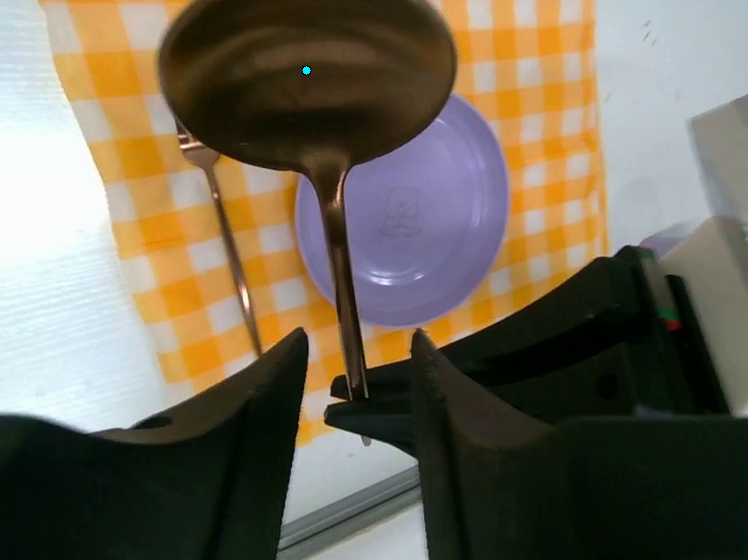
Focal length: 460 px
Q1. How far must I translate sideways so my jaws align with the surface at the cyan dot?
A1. Left by 14 mm.

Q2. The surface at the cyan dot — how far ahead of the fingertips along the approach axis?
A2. About 53 mm.

